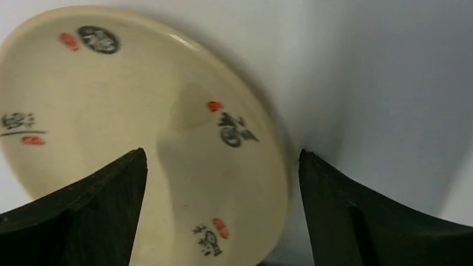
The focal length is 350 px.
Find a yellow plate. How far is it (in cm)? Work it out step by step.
Pixel: (96, 82)
Opposite edges: (4, 41), (279, 237)
Apparent size = sqrt((279 - 4)^2 + (237 - 41)^2) = 338 px
Real size ≈ 15.2 cm
Depth = focal length * real size / apparent size = 350 * 15.2 / 338 = 15.7 cm
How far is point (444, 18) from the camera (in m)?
0.109
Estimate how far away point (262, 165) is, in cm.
15.4
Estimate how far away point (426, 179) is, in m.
0.138
